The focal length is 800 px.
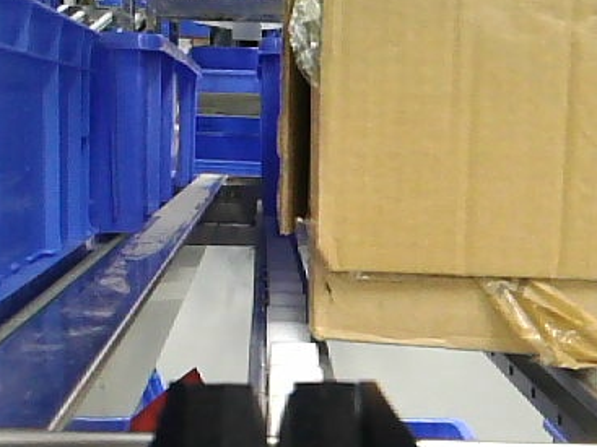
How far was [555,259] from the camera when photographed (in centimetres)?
36.0

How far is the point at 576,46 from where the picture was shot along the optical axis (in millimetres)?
350

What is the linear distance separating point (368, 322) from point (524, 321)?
70 millimetres

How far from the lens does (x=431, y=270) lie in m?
0.364

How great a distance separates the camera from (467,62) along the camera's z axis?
35.4 centimetres

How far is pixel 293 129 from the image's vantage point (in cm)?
39.4

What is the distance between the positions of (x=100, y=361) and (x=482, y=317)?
0.176 metres

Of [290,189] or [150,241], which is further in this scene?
[150,241]

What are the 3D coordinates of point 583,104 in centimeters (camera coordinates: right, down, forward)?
(12.2, -5.1, 35.2)

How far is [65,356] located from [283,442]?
212 millimetres

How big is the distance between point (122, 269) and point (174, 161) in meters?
0.533

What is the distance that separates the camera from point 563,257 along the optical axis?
14.15 inches

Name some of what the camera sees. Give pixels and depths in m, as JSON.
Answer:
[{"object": "cardboard box", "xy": [550, 121], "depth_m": 0.354}]

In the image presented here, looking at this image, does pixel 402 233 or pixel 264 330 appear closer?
pixel 402 233

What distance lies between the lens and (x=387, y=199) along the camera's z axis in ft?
1.190

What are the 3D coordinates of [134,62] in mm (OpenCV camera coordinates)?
(-137, -134, 665)

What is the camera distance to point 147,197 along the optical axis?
28.08 inches

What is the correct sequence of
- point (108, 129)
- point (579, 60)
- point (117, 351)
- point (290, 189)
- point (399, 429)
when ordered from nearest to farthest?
1. point (399, 429)
2. point (117, 351)
3. point (579, 60)
4. point (290, 189)
5. point (108, 129)
